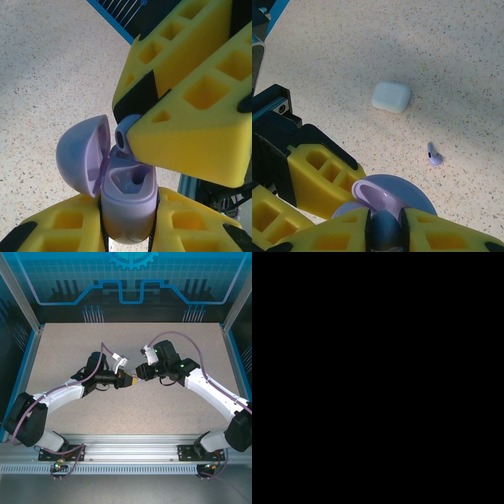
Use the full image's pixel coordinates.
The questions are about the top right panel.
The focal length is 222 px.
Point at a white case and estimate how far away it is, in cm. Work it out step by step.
Location: (391, 96)
Endpoints: (373, 91), (409, 101)
Span in pixels = √((409 - 373)² + (101 - 91)²) = 37 px
True span ≈ 5.7 cm
Distance from the camera = focal length × true span / span in pixels = 222 × 5.7 / 37 = 34.2 cm
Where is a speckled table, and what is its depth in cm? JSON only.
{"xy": [495, 68], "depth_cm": 29.1}
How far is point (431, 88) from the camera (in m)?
0.32
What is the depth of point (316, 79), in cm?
43.2
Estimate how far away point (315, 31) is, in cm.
47.2
